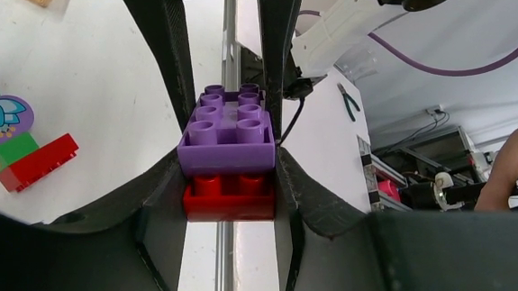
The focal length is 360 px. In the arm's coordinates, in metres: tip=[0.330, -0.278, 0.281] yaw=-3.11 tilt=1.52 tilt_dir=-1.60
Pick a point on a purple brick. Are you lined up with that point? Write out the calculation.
Purple brick: at (227, 138)
Where the gripper would land if lowered vertically: (231, 154)
Offset right in the picture ~ -0.012 m
Offset up in the picture ~ -0.003 m
Picture right, in the arm's axes = (cos(yaw), sin(yaw)) = (cos(-3.11), sin(-3.11)) = (-1.000, -0.032)
Picture up, in the arm's axes = (-sin(yaw), cos(yaw)) = (0.032, -1.000)
Move = offset right * picture right + offset up * picture up = -0.012 * (-1.000, -0.032) + (-0.003) * (0.032, -1.000) = (0.012, 0.003) m
New position = tip + move = (0.330, -0.278) + (0.012, 0.003) = (0.342, -0.275) m
Length of the move = sqrt(0.012**2 + 0.003**2) = 0.012 m
Lined up (within 0.02 m)? 0.012 < 0.02, so yes
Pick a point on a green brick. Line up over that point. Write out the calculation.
Green brick: at (22, 144)
Where the gripper would land if lowered vertically: (231, 154)
Offset right in the picture ~ -0.029 m
Offset up in the picture ~ 0.086 m
Picture right, in the arm's axes = (cos(yaw), sin(yaw)) = (cos(-3.11), sin(-3.11)) = (-1.000, -0.032)
Picture up, in the arm's axes = (-sin(yaw), cos(yaw)) = (0.032, -1.000)
Move = offset right * picture right + offset up * picture up = -0.029 * (-1.000, -0.032) + 0.086 * (0.032, -1.000) = (0.032, -0.085) m
New position = tip + move = (0.330, -0.278) + (0.032, -0.085) = (0.362, -0.363) m
Length of the move = sqrt(0.032**2 + (-0.085)**2) = 0.091 m
Lined up to begin with (within 0.02 m)? 0.091 >= 0.02, so no
